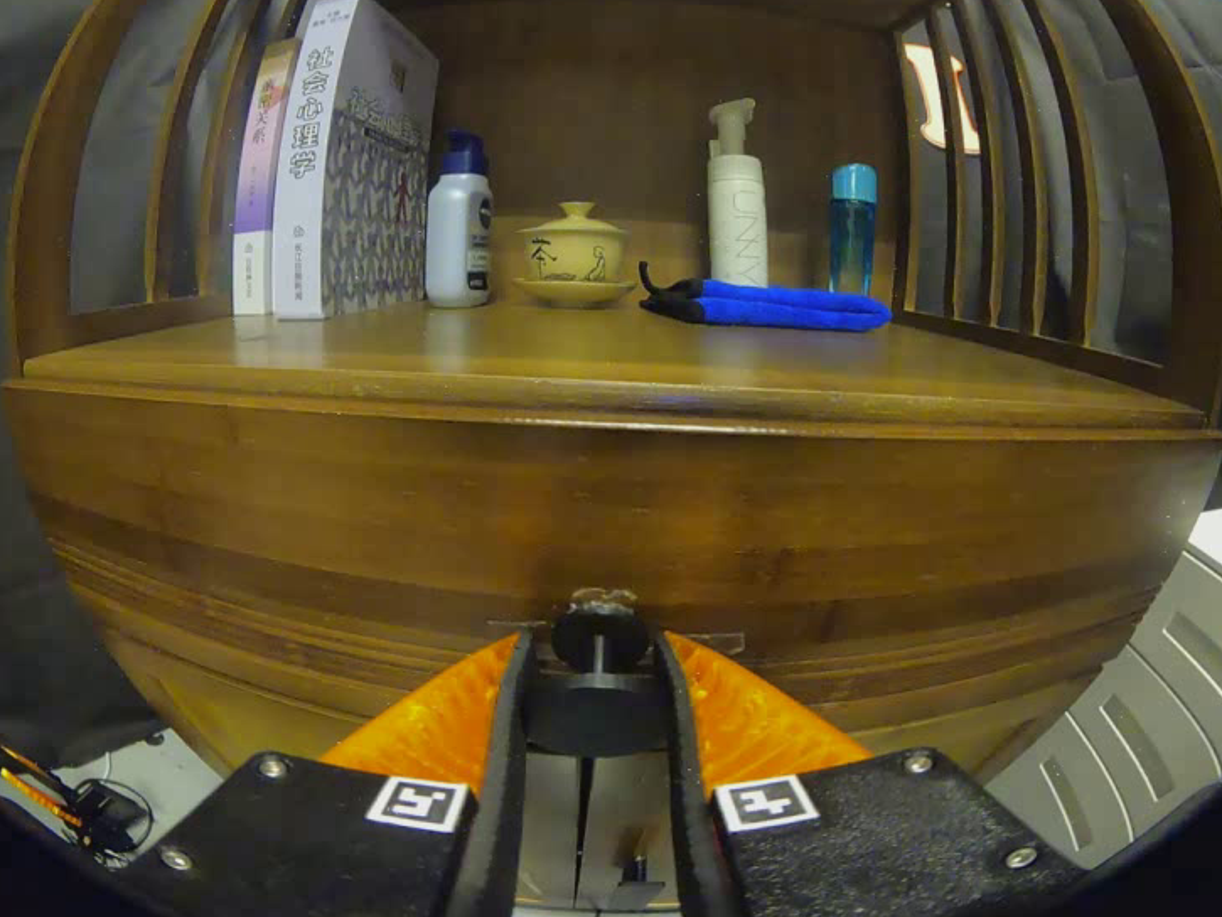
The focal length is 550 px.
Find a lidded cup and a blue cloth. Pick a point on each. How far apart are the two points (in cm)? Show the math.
Lidded cup: pixel (572, 245), depth ≈ 33.7 cm
Blue cloth: pixel (771, 302), depth ≈ 30.6 cm
Offset in the image plane ≈ 12.7 cm
Depth offset = 33.7 − 30.6 = 3.1 cm
Straight-line distance = √(offset in the image plane² + depth offset²) = √(12.7² + 3.1²) = 13.1 cm
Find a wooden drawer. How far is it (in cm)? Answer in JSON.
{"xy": [309, 548], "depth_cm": 14.7}
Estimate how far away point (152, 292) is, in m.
0.235
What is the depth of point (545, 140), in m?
0.422
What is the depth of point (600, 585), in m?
0.147
